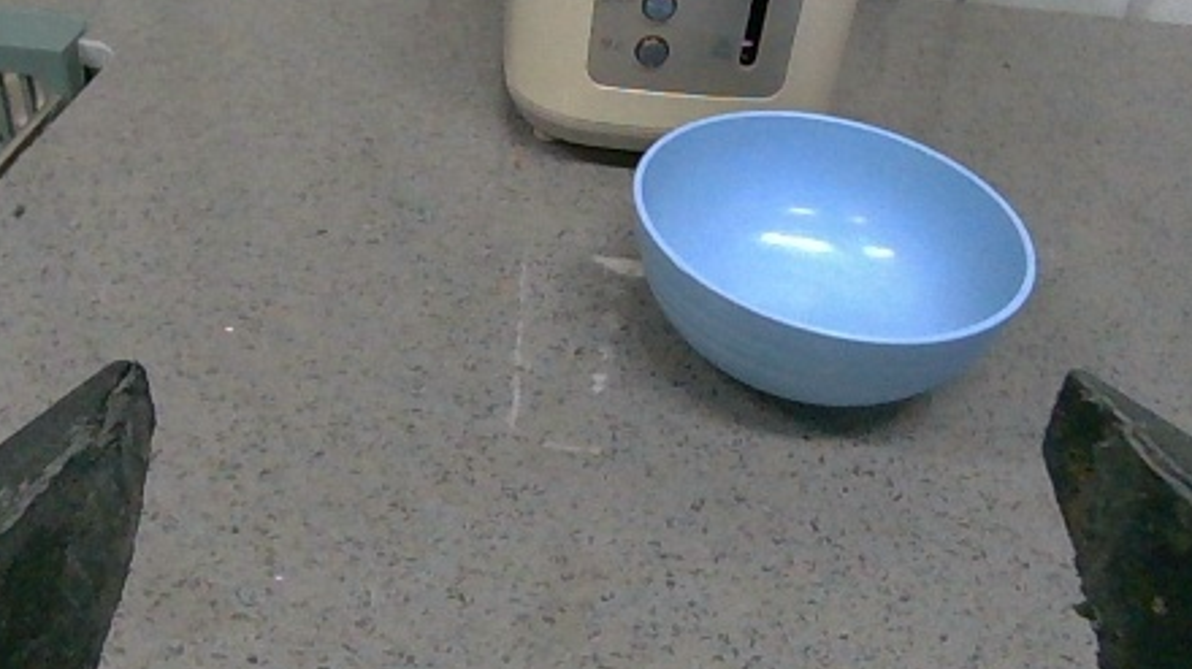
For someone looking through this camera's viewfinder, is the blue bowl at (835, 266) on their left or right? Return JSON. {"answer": "right"}
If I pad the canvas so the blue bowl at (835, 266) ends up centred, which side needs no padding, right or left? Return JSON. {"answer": "left"}
